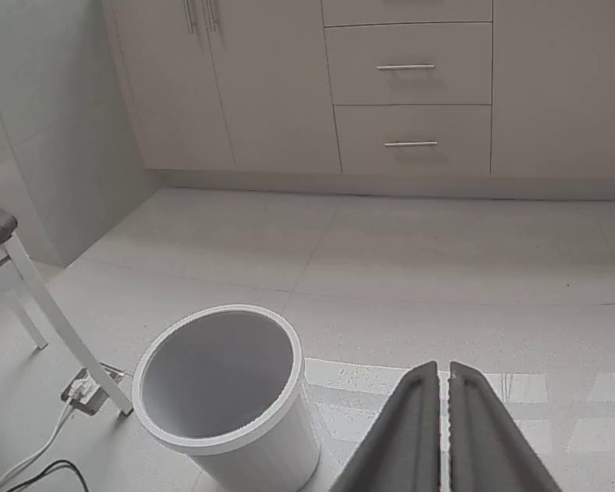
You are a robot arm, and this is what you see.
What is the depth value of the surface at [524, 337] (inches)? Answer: about 29.0 inches
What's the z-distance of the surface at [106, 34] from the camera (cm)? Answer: about 123.7 centimeters
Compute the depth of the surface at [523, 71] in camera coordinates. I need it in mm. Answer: about 829 millimeters
